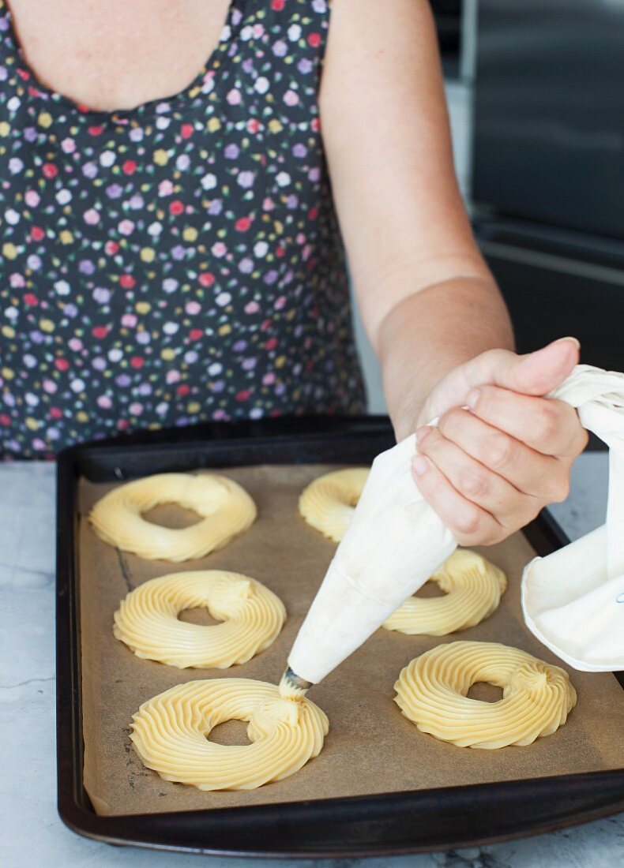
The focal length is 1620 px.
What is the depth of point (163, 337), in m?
1.029
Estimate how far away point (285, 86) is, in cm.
98.4
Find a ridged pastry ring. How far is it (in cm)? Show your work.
Position in the image: (217, 763)
Edge pixels: (130, 735), (327, 731)
Span in the image = √((327 − 130)² + (735 − 731)²) = 197 px
Actual span ≈ 9.3 cm
Distance from the camera = focal length × actual span ÷ span in the image = 1620 × 9.3 ÷ 197 = 76.5 cm
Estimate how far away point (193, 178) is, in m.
0.989
